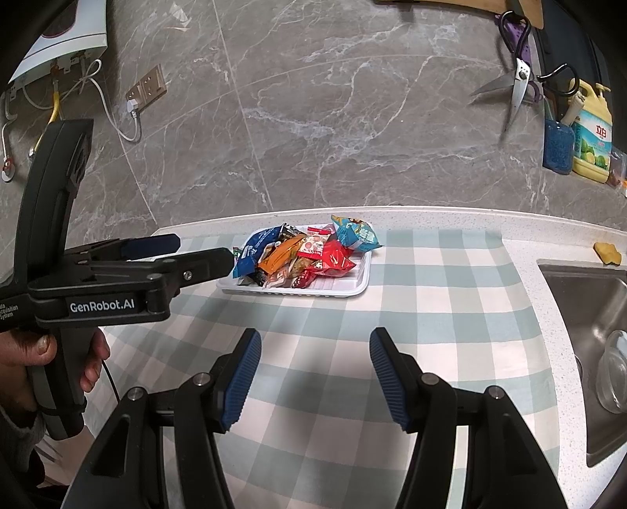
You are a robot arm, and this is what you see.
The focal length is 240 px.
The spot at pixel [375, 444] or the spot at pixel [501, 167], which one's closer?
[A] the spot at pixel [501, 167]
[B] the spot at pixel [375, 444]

[B] the spot at pixel [375, 444]

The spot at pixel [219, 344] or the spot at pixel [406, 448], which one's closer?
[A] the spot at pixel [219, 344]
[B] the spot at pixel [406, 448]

[B] the spot at pixel [406, 448]

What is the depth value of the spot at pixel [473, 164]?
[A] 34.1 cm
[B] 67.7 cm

[A] 34.1 cm

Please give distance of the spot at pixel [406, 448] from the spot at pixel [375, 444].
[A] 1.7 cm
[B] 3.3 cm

[B] 3.3 cm

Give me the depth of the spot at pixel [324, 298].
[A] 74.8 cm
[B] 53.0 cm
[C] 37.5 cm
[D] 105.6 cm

[C] 37.5 cm

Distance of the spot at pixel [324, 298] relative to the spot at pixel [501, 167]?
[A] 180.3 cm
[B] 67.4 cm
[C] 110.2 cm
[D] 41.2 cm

[D] 41.2 cm

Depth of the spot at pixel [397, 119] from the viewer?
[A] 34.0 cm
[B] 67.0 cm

[A] 34.0 cm

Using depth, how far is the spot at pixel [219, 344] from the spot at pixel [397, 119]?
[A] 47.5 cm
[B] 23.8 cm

[A] 47.5 cm

